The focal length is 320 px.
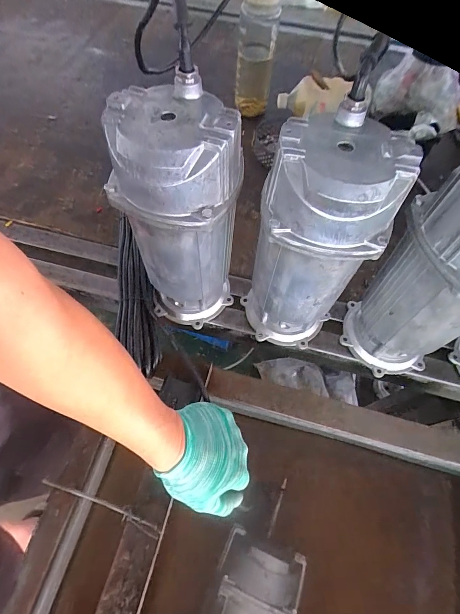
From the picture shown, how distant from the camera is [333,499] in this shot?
54.3 centimetres

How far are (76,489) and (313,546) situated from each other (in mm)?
401

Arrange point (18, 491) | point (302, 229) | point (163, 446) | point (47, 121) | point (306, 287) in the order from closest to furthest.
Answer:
point (302, 229) → point (163, 446) → point (306, 287) → point (18, 491) → point (47, 121)

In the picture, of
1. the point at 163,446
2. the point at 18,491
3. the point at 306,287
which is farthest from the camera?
the point at 18,491

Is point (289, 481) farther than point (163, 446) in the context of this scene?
Yes

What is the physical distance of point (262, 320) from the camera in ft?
1.64

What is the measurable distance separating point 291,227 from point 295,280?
0.246 ft

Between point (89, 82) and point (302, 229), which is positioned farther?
point (89, 82)

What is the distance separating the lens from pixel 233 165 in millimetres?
302

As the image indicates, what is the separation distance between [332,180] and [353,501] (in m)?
0.52

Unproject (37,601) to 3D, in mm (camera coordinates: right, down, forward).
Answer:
(-214, 328, 362)

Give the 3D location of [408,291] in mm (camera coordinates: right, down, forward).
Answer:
(197, -18, 360)

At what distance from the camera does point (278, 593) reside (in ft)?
1.45

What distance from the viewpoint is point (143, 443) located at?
31.8cm

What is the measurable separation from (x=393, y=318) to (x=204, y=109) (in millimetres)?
310

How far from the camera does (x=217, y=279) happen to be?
0.43 m

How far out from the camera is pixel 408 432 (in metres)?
0.46

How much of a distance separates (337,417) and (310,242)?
0.28 meters

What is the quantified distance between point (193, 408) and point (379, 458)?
0.33 m

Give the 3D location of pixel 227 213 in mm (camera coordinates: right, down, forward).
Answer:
(-2, -94, 326)

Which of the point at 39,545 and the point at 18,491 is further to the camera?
the point at 18,491

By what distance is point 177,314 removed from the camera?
1.661 ft

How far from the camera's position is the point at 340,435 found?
47.7 cm
